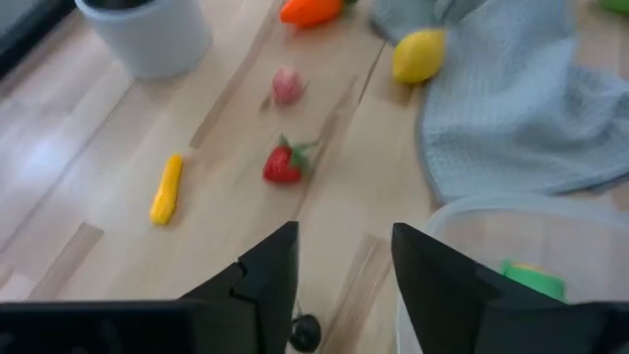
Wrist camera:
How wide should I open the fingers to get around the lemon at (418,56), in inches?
1.9 inches
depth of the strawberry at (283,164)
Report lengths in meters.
0.250 meters
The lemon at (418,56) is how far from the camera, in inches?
11.2 inches
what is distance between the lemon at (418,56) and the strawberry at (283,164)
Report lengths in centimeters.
15.7 centimeters
